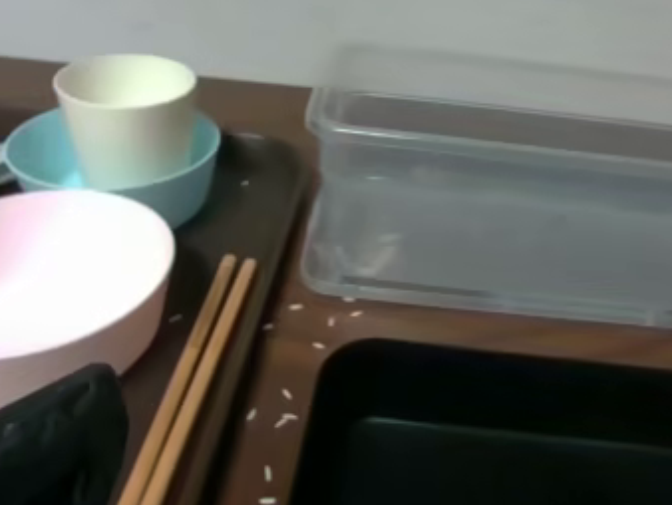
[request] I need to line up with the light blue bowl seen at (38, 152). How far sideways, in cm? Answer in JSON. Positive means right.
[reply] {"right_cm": -23.7}
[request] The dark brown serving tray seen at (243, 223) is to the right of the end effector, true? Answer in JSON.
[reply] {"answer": false}
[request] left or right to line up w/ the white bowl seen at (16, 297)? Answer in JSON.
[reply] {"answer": "left"}
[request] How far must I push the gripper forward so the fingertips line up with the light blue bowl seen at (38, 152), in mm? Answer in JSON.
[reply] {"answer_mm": 283}
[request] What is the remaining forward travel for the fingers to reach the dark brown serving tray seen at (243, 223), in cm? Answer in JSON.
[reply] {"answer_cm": 28.7}
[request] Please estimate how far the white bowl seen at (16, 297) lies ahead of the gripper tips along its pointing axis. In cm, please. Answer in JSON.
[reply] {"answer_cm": 19.1}
